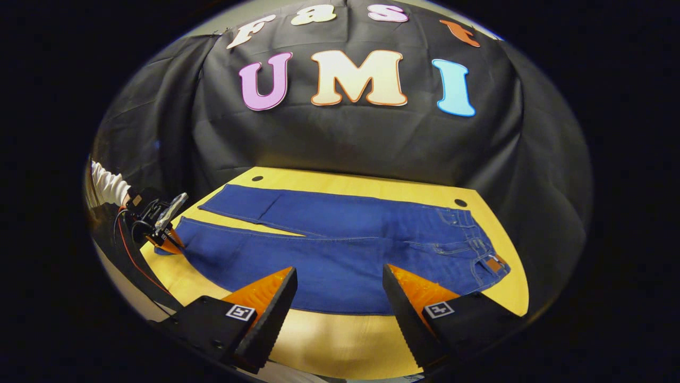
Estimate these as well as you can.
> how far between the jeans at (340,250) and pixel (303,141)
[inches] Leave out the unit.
21.9
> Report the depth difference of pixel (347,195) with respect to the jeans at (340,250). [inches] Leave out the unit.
8.9
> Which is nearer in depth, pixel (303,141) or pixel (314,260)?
pixel (314,260)
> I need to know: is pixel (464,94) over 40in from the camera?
No.
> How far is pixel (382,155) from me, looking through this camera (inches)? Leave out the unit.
26.4
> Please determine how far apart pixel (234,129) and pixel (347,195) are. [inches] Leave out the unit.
28.0
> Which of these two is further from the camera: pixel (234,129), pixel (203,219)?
pixel (234,129)
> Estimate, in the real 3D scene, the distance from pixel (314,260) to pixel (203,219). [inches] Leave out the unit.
16.8
